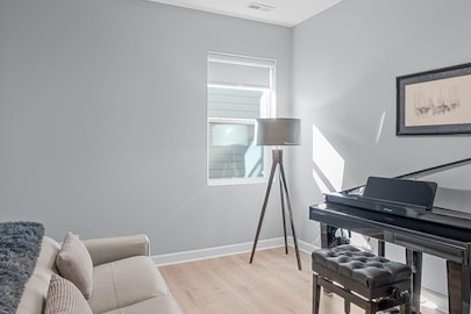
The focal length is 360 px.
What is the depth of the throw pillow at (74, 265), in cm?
195.1
